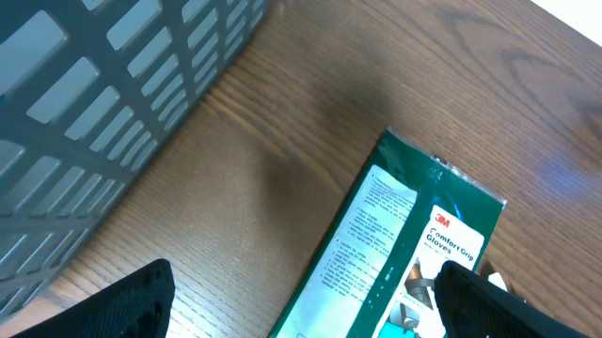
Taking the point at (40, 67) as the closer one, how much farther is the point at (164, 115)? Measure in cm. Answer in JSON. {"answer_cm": 10.9}
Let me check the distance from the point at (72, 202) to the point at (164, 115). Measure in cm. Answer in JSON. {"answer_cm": 7.3}
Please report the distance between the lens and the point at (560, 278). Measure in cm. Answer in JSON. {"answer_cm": 30.6}
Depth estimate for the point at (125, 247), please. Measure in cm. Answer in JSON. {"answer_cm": 24.6}
